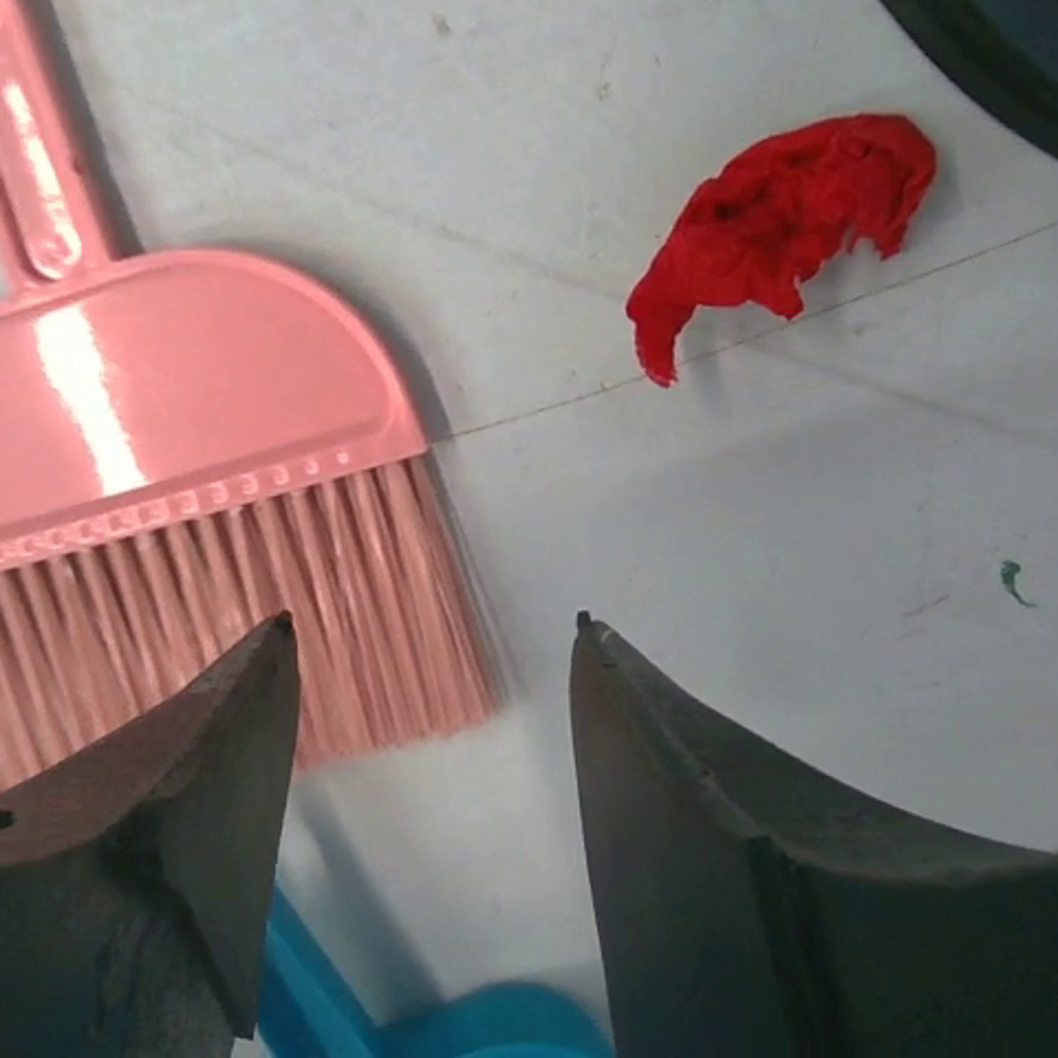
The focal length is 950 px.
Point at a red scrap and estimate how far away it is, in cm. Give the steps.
Position in the image: (821, 188)
Endpoints: (633, 320), (922, 136)
Size in the image = √((922 − 633)² + (320 − 136)²) = 343 px
True size ≈ 5.8 cm
Distance = focal length × true size / size in the image = 950 × 5.8 / 343 = 16.1 cm
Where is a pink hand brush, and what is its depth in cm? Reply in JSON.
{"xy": [150, 483], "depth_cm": 20.1}
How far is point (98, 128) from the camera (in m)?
0.187
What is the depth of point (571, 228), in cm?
18.7
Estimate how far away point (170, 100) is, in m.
0.185
